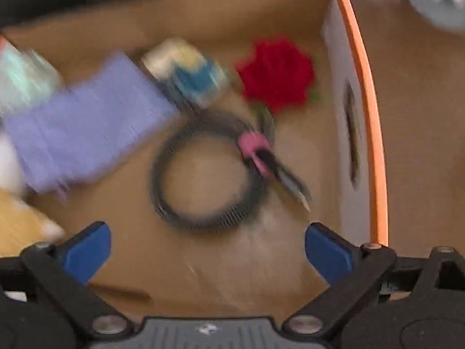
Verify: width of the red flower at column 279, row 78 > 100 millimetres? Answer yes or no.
No.

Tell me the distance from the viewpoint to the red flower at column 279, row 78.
Approximately 228 millimetres.

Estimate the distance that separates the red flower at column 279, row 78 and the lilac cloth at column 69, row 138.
Approximately 176 millimetres.

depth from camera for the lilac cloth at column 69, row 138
Approximately 265 millimetres.

